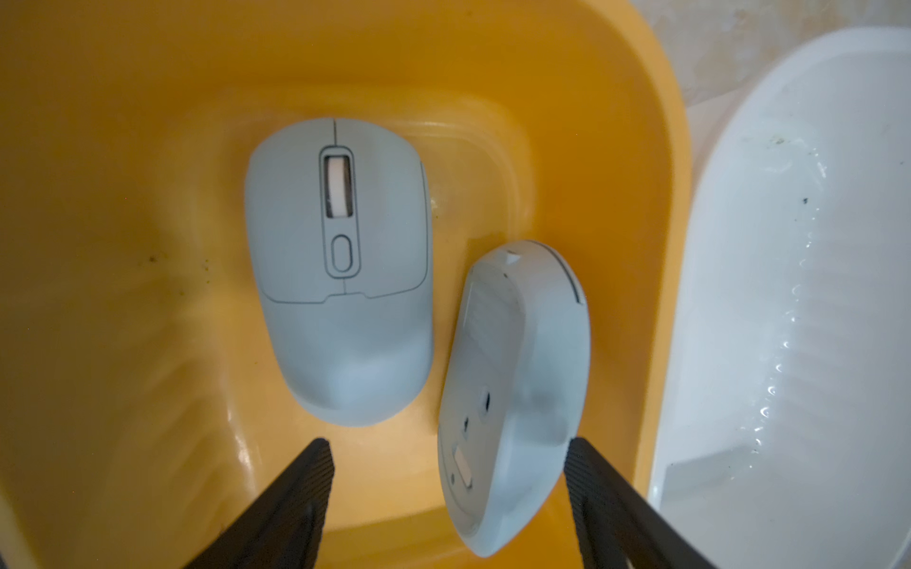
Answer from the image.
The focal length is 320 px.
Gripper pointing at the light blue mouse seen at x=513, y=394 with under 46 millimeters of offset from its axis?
yes
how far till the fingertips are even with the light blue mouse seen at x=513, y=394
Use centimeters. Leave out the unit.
0.9
